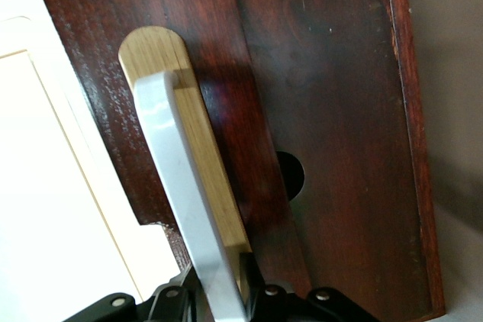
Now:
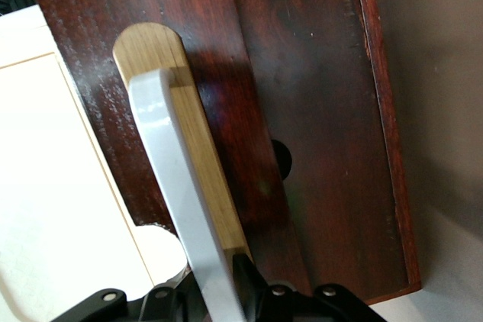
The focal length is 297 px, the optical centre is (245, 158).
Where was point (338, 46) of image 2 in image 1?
[361, 43]
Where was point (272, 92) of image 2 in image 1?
[282, 97]
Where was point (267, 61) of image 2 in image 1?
[277, 61]
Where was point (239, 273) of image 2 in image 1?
moved
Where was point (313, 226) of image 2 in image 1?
[328, 247]
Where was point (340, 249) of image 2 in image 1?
[357, 272]
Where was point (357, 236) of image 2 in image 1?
[376, 259]
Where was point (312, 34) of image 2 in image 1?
[331, 30]
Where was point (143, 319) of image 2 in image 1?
on the gripper
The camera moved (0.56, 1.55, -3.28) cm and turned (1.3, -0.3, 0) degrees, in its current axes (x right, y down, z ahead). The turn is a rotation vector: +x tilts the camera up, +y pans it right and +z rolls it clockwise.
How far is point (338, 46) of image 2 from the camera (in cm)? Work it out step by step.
In image 1: (361, 43)
Lens distortion: small
With the camera's turn undone = (361, 43) rotated by (-1.3, 0.3, 0) degrees = (362, 50)
Shift in x = 362 - 338 = 24 px
Pixels from centre = 362 - 245 = 117 px
Depth = (focal length * move right - pixels from centre * move ahead) / shift = (297 * 0.56 - 117 * (-3.28)) / 24 = (166.32 - (-383.76)) / 24 = 550.08 / 24 = 22.9 cm
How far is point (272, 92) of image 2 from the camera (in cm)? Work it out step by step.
In image 1: (282, 97)
Lens distortion: small
With the camera's turn undone = (282, 97) rotated by (-1.3, 0.3, 0) degrees = (283, 104)
Shift in y = 104 - 92 = 12 px
Pixels from centre = 104 - 158 = -54 px
Depth = (focal length * move down - pixels from centre * move ahead) / shift = (297 * 1.55 - (-54) * (-3.28)) / 12 = (460.35 - 177.12) / 12 = 283.23 / 12 = 23.6 cm
